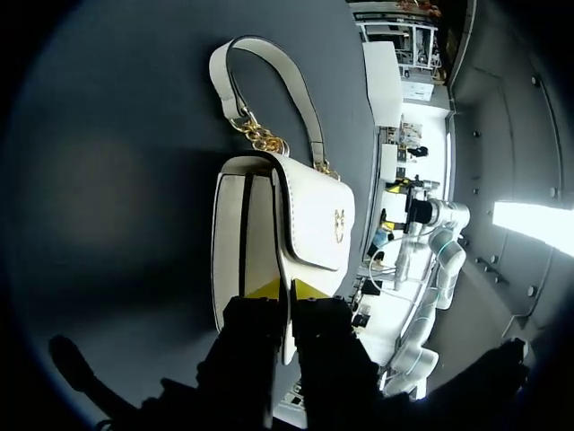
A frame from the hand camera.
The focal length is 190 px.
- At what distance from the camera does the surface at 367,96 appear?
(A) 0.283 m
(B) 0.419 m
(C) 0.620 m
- (C)
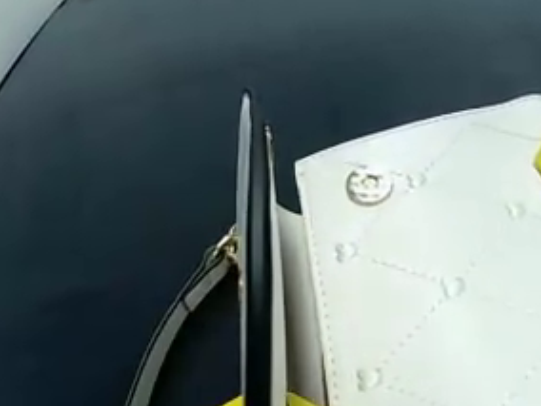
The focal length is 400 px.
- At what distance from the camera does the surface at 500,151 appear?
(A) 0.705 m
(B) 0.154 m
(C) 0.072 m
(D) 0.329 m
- (B)
